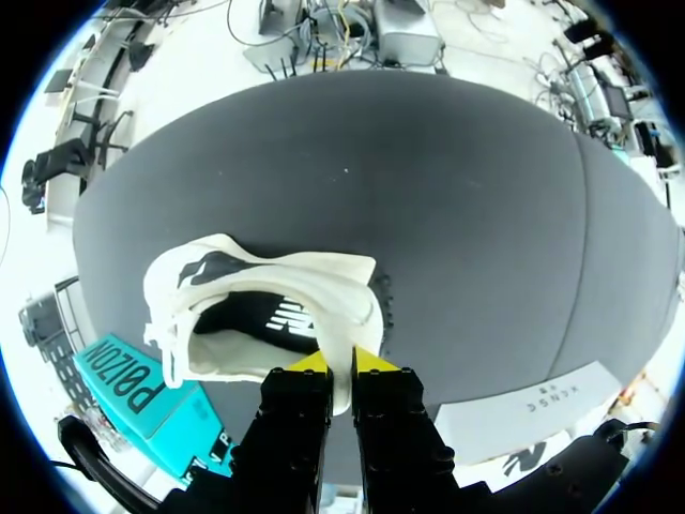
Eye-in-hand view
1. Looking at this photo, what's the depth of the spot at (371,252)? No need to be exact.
about 20 centimeters
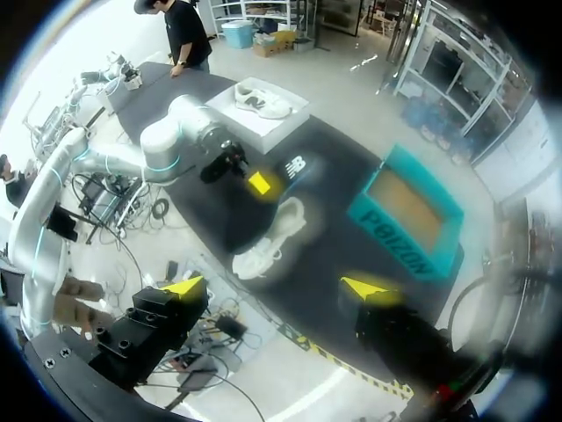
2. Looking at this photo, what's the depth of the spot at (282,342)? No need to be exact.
about 107 centimeters
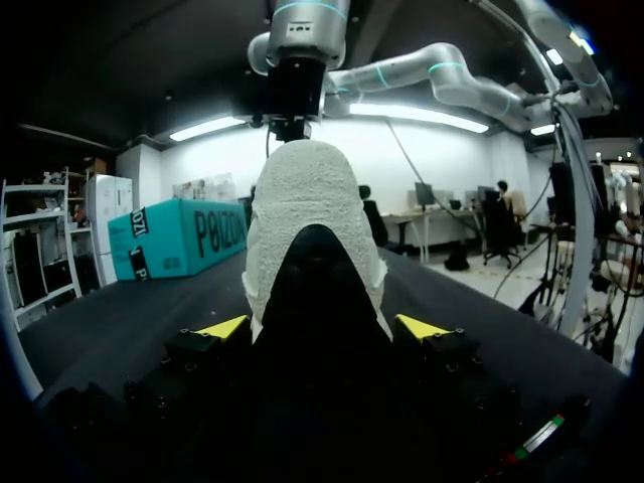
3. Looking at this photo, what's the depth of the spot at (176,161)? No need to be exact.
about 299 centimeters
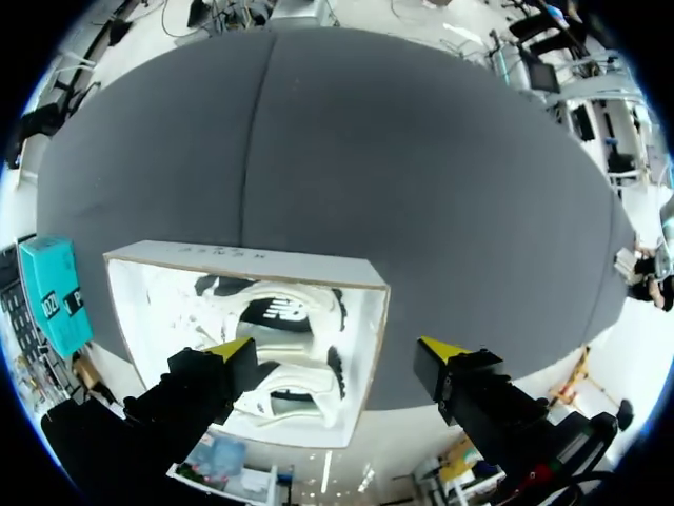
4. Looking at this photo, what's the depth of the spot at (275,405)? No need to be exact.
about 26 centimeters
